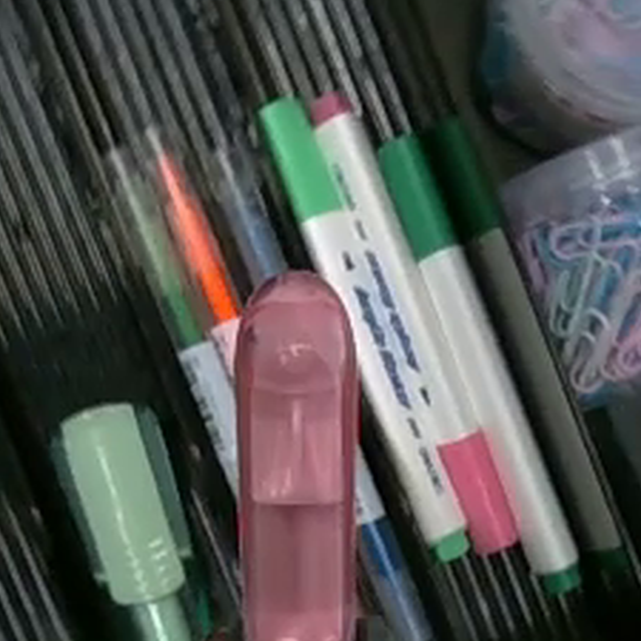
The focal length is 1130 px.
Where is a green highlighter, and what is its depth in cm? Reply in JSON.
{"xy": [112, 462], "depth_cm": 27.5}
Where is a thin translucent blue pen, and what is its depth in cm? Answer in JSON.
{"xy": [380, 528], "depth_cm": 28.6}
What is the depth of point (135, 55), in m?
0.28
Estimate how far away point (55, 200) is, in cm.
28.2
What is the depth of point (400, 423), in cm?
28.2
